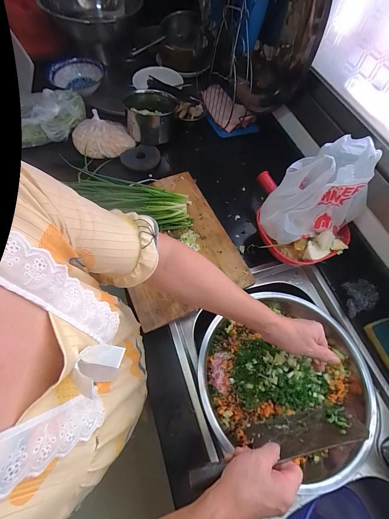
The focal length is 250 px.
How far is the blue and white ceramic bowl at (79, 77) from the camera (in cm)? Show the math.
Opposite edges: (47, 75), (104, 75)
Actual size ~ 20.0 cm
Apparent size = 104 - 47 = 57 px
Distance = focal length * actual size / apparent size = 250 * 20.0 / 57 = 87.7 cm
